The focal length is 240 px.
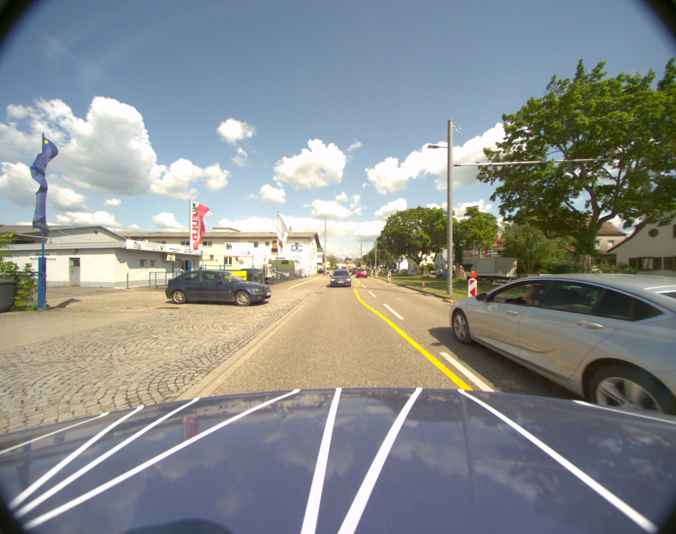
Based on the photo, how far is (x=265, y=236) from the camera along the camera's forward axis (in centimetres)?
4393

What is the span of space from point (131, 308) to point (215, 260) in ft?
124

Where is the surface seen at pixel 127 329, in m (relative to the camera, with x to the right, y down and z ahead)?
(-5.61, 1.57, 6.29)

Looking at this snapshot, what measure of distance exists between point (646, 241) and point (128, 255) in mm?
45002

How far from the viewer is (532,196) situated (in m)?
18.9

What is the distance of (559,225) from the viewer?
17198 millimetres

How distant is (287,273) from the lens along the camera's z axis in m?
25.9

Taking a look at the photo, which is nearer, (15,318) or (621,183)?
(15,318)

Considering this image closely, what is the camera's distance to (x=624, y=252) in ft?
80.6

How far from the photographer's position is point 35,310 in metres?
8.06

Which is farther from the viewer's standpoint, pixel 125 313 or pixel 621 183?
pixel 621 183

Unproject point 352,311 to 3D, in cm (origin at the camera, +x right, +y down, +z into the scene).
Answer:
(51, 163, 926)

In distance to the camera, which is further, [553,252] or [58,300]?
[553,252]

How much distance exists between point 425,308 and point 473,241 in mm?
21839

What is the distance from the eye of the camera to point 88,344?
5020mm

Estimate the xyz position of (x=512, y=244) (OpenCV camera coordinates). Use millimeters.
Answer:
(21916, -3108, 30052)

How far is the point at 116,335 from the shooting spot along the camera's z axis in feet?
18.7

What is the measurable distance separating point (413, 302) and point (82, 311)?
1372 cm

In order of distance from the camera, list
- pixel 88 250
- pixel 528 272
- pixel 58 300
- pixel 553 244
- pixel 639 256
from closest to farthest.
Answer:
pixel 58 300 → pixel 88 250 → pixel 639 256 → pixel 553 244 → pixel 528 272

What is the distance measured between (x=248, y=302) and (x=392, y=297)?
7.97 metres

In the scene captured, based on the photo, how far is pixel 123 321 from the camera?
7.32 meters

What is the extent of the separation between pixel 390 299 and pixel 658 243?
93.3 feet

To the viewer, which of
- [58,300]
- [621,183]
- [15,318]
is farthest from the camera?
[621,183]
